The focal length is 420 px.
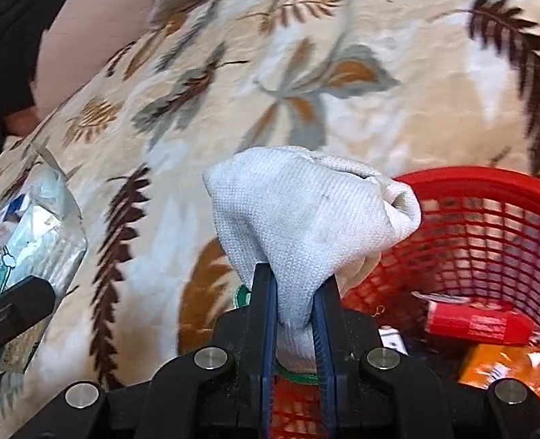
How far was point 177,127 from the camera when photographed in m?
0.410

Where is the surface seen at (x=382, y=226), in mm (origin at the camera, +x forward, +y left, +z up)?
(117, -32, -2)

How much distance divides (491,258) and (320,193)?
6.72 inches

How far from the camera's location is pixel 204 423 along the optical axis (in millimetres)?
70

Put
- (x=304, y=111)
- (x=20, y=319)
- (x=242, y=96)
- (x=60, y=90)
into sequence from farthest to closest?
(x=60, y=90)
(x=242, y=96)
(x=304, y=111)
(x=20, y=319)

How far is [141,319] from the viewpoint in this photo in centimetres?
29.0

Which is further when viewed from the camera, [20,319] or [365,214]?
[20,319]

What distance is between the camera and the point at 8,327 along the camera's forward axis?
0.461 ft

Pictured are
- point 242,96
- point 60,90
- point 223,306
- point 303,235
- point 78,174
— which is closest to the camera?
point 303,235

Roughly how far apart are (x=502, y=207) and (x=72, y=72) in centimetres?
85.0

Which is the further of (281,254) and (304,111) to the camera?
(304,111)

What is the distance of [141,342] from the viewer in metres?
0.281

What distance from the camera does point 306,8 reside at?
1.380 feet

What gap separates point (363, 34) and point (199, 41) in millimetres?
299

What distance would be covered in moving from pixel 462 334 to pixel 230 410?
0.214 m

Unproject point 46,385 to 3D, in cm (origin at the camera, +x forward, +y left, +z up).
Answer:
(29.8, 18.9, -14.6)

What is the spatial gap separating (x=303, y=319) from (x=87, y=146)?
1.647 feet

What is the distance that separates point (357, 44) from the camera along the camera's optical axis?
332mm

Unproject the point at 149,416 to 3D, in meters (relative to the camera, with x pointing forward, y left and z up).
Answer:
(0.066, 0.022, -0.036)

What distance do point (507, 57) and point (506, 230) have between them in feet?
0.462

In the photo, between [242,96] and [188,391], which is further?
[242,96]

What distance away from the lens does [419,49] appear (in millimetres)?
295

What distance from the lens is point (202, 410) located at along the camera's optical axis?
7.3cm
